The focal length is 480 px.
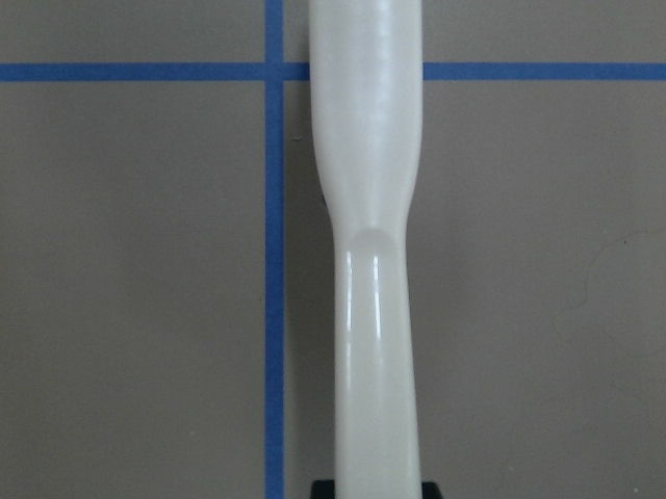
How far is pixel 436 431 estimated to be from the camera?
0.264 meters

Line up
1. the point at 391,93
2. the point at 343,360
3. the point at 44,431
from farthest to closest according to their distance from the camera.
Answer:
the point at 44,431
the point at 391,93
the point at 343,360

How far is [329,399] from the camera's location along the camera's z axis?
262 millimetres

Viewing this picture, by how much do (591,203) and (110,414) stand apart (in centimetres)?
28.9

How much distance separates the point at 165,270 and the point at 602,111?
261 millimetres

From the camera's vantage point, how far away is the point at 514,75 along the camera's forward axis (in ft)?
0.898

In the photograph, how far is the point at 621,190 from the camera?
274 mm

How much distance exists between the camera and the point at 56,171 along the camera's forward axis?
25.9 centimetres

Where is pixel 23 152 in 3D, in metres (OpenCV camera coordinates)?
(-0.168, -0.052, 0.259)

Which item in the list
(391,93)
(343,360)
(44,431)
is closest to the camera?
(343,360)

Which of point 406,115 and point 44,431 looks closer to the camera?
point 406,115

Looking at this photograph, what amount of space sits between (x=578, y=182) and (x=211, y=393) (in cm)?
23.5

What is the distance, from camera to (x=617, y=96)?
10.88 inches

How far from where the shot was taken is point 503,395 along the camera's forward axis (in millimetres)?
267

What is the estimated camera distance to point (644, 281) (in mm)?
273

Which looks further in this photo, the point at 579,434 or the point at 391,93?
the point at 579,434

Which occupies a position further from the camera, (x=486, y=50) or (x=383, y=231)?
(x=486, y=50)

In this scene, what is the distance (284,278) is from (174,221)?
6.7 centimetres

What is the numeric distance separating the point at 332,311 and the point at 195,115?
131mm

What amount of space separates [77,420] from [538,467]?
251 mm

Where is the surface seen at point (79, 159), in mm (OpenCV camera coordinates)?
(-138, -48, 260)

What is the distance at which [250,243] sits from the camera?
0.263m

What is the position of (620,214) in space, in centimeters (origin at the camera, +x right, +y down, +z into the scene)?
(16.3, -1.9, 27.4)
